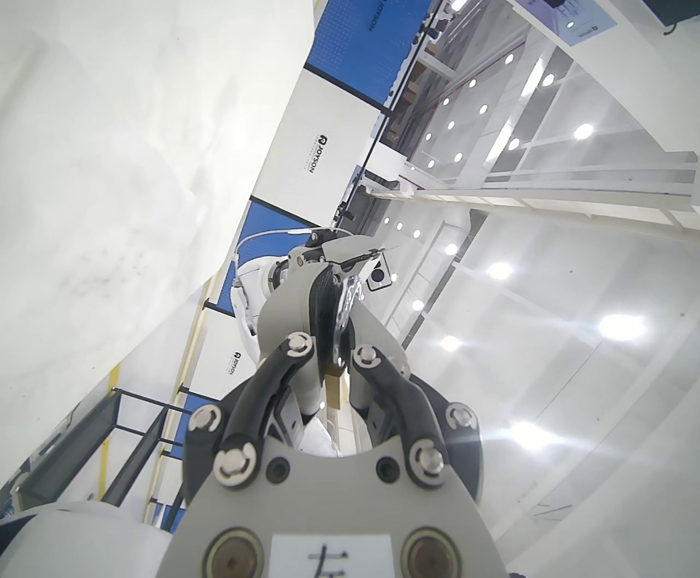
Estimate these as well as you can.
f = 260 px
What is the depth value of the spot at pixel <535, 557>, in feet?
16.4

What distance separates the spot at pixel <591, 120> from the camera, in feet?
17.5

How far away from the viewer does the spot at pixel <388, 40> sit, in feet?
8.2

